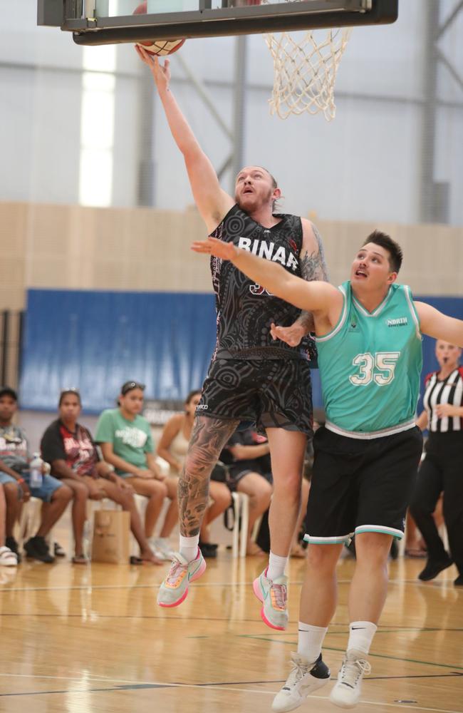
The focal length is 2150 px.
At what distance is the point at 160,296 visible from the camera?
32500 mm

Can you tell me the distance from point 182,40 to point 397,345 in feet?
6.65

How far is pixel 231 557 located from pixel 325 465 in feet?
39.0

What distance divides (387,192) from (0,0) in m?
7.07

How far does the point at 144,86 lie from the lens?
113 ft

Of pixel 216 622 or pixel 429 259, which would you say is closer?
pixel 216 622

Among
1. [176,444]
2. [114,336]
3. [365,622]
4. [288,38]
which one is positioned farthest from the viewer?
[114,336]

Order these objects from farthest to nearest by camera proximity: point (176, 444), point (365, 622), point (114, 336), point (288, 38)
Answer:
1. point (114, 336)
2. point (176, 444)
3. point (288, 38)
4. point (365, 622)

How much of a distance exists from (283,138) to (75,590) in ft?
61.8

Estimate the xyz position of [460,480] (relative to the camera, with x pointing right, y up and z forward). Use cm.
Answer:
(195, -106, 1828)

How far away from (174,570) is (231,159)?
24.2 m

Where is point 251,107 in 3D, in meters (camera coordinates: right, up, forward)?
(0.33, 4.03, 34.72)

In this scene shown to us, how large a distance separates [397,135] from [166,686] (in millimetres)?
24859

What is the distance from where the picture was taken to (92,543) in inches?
801

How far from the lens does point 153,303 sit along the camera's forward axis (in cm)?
3256

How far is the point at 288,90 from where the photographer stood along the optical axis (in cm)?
1368

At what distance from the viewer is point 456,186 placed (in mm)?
34281

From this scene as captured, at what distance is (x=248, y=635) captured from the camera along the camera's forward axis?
13523 millimetres

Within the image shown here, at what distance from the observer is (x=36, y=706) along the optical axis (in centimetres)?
928

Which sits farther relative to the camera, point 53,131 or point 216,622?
point 53,131

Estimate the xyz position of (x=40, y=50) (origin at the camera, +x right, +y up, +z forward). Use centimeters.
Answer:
(-307, 491, 3447)

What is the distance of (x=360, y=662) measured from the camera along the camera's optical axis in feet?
29.2

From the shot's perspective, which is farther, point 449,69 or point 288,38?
point 449,69
